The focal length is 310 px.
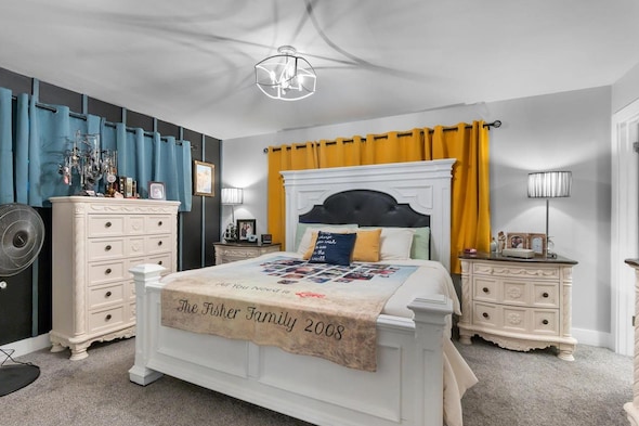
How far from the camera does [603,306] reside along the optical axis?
2.88 meters

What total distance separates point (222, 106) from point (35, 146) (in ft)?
5.50

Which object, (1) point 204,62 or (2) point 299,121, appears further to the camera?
(2) point 299,121

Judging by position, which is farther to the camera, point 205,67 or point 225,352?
point 205,67

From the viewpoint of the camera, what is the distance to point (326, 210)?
378 cm

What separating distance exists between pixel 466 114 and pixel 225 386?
3.36 meters

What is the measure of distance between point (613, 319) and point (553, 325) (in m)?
0.64

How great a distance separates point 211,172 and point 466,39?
11.7ft

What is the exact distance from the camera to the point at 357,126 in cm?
386

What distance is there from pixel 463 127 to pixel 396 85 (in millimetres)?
949

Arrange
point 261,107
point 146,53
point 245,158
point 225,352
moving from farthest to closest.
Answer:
point 245,158 > point 261,107 > point 146,53 > point 225,352

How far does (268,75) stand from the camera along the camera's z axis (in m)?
2.61

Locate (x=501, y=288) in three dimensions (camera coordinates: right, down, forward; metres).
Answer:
(1.61, 0.67, 2.77)

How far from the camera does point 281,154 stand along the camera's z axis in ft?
13.7

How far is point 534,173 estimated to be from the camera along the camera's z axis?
284 centimetres

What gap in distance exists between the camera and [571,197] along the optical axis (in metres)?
2.99

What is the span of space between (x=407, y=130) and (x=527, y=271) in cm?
187

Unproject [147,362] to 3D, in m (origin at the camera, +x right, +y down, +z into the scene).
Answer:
(-1.19, 1.03, 2.09)

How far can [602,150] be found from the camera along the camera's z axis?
9.52ft

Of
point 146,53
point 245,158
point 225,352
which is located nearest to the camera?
point 225,352

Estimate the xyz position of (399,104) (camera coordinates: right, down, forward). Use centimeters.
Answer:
(84, -115, 329)

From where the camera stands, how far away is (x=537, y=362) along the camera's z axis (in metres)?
2.53

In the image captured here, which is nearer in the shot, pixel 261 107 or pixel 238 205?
pixel 261 107
